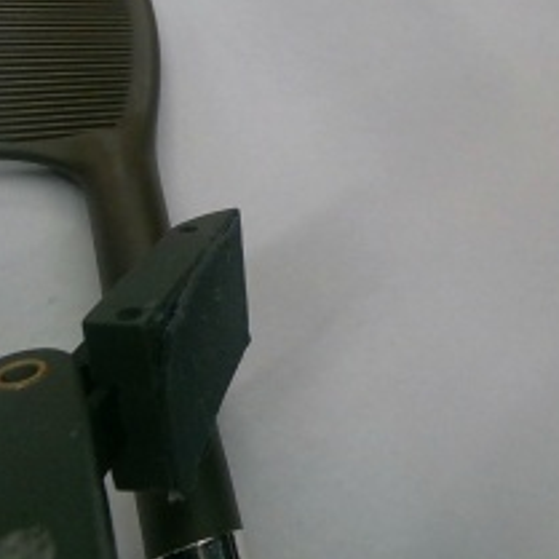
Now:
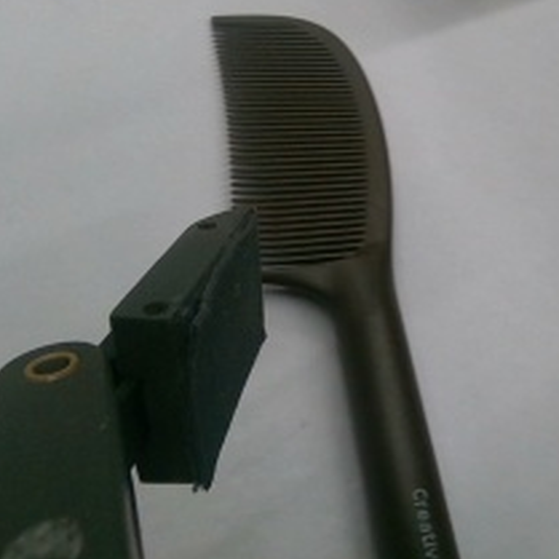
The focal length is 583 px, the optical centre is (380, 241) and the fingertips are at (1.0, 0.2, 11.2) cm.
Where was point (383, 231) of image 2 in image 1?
[147, 105]
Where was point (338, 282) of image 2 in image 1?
[90, 155]
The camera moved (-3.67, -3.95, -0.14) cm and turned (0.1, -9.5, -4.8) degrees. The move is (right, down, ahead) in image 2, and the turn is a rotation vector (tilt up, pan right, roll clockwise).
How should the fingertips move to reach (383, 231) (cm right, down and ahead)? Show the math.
Same point in image 1: (147, 105)
Lens distortion: small
Corrected for the turn = (147, 105) rotated by (-0.1, 9.5, 4.8) degrees = (264, 98)
Disparity in y = 98 - 231 = -133 px
Pixels from centre = 98 - 241 = -143 px
Depth = (focal length * move down - pixels from centre * move ahead) / disparity = (583 * (-3.95) - (-143) * (-0.14)) / (-133) = (-2302.85 - 20.02) / (-133) = -2322.87 / (-133) = 17.5 cm
Right of the camera = (x - centre x) * depth / focal length = (383 - 380) * 17.5 / 583 = 0.1 cm
Down from the camera = (y - centre y) * depth / focal length = (231 - 241) * 17.5 / 583 = -0.3 cm
Offset = (right, down, depth) - fingertips = (0.1, -0.3, 17.5) - (1.0, 0.2, 11.2) = (-0.9, -0.5, 6.3) cm
Between the fingers? no
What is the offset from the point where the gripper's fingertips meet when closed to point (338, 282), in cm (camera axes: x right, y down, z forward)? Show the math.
Same point in image 1: (90, 155)
Lens distortion: small
Corrected for the turn = (90, 155) rotated by (-0.1, 9.5, 4.8) degrees = (210, 143)
Disparity in y = 143 - 282 = -139 px
Pixels from centre = 143 - 241 = -98 px
Depth = (focal length * move down - pixels from centre * move ahead) / disparity = (583 * (-3.95) - (-98) * (-0.14)) / (-139) = (-2302.85 - 13.72) / (-139) = -2316.57 / (-139) = 16.7 cm
Right of the camera = (x - centre x) * depth / focal length = (338 - 380) * 16.7 / 583 = -1.2 cm
Down from the camera = (y - centre y) * depth / focal length = (282 - 241) * 16.7 / 583 = 1.2 cm
Offset = (right, down, depth) - fingertips = (-1.2, 1.2, 16.7) - (1.0, 0.2, 11.2) = (-2.2, 1.0, 5.5) cm
Between the fingers? no
